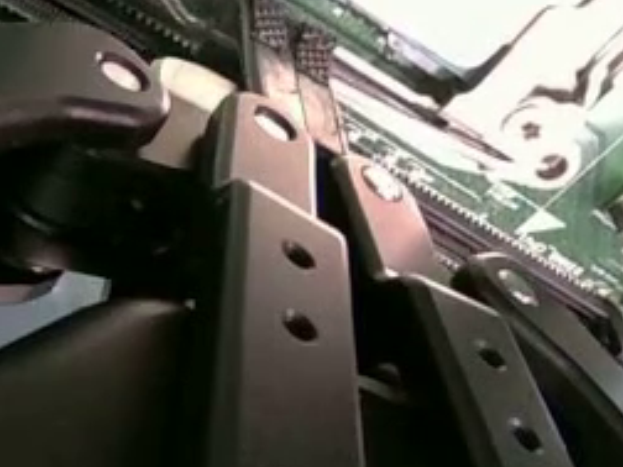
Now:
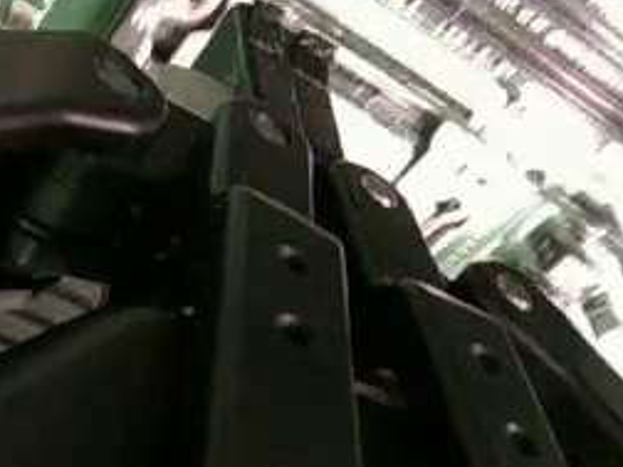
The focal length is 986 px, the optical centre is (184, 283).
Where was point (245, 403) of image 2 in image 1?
on the gripper
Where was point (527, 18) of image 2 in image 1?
out of view
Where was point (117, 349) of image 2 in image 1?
on the gripper
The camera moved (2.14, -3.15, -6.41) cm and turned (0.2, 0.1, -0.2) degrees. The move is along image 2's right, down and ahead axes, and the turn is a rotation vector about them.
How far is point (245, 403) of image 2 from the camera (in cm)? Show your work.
Same point in image 1: it moves with the camera, so can't triangulate
Depth ≈ 7.8 cm
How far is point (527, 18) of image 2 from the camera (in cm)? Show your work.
Same point in image 1: out of view, so can't triangulate
Depth ≈ 17.8 cm
